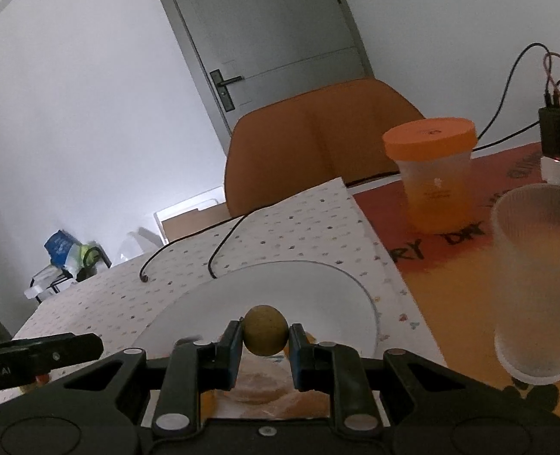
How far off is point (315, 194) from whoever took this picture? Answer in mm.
About 502 mm.
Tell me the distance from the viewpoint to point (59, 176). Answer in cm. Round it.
Somewhere near 163 cm.
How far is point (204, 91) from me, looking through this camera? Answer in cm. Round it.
Somewhere near 152 cm.
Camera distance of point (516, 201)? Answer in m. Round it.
Its depth is about 0.15 m.
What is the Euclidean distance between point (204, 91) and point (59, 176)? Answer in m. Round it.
Just about 1.05 m.
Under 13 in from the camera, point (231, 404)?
Yes
